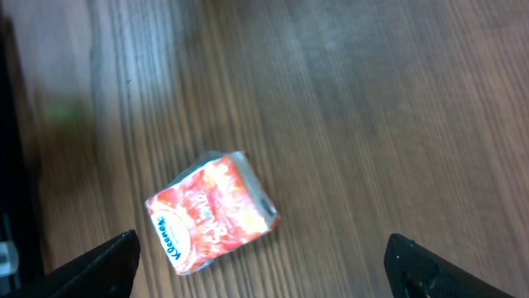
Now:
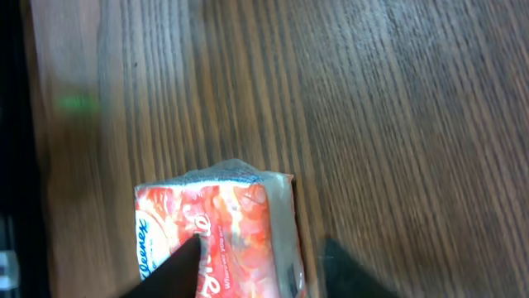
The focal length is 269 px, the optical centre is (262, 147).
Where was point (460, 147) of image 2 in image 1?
[347, 132]
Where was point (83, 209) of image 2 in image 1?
[80, 199]
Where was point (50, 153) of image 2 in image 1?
[41, 155]
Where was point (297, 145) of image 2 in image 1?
[256, 136]
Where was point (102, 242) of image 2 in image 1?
[100, 223]
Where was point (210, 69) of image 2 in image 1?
[192, 86]
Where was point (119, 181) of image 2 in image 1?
[116, 172]
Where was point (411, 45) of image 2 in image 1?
[320, 75]
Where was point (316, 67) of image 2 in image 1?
[266, 86]
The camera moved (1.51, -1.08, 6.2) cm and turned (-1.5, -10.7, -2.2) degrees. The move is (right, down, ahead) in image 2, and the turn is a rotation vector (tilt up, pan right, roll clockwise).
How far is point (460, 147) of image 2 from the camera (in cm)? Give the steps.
In image 1: (347, 132)
Lens distortion: small
Corrected for the turn = (347, 132) rotated by (1.5, 10.7, 2.2) degrees = (407, 128)
Parallax in x = 407 - 460 = -53 px
Pixels from centre = 407 - 262 = 145 px
Depth = (focal length * move right - pixels from centre * move ahead) / parallax = (269 * 1.51 - 145 * 6.2) / (-53) = (406.19 - 899) / (-53) = -492.81 / (-53) = 9.3 cm
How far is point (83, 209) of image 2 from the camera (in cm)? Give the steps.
In image 1: (80, 199)
Lens distortion: small
Corrected for the turn = (80, 199) rotated by (1.5, 10.7, 2.2) degrees = (145, 182)
Parallax in x = 145 - 83 = 62 px
Pixels from centre = 145 - 262 = -117 px
Depth = (focal length * move right - pixels from centre * move ahead) / parallax = (269 * 1.51 - (-117) * 6.2) / 62 = (406.19 - (-725.4)) / 62 = 1131.59 / 62 = 18.3 cm
